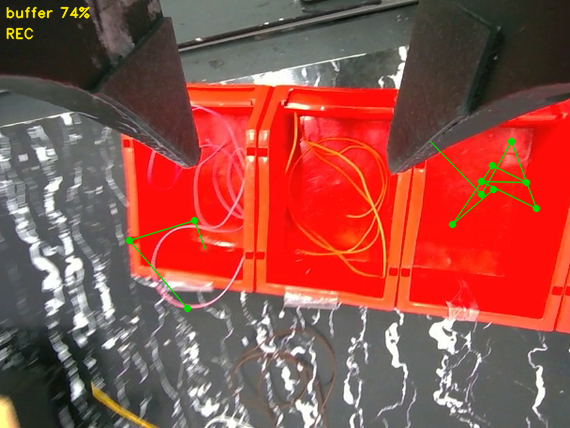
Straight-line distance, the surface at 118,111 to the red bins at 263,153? roughly 8.1 inches
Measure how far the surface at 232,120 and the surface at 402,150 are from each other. roughly 10.6 inches
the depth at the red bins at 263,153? roughly 11.5 inches
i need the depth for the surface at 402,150 roughly 5.0 inches
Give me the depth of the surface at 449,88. roughly 3.5 inches
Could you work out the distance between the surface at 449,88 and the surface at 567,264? roughly 10.0 inches
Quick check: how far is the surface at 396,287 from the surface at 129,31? roughly 10.5 inches
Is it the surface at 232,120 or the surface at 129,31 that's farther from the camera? the surface at 232,120
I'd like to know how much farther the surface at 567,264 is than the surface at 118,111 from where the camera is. roughly 7.0 inches
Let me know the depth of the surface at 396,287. roughly 11.7 inches
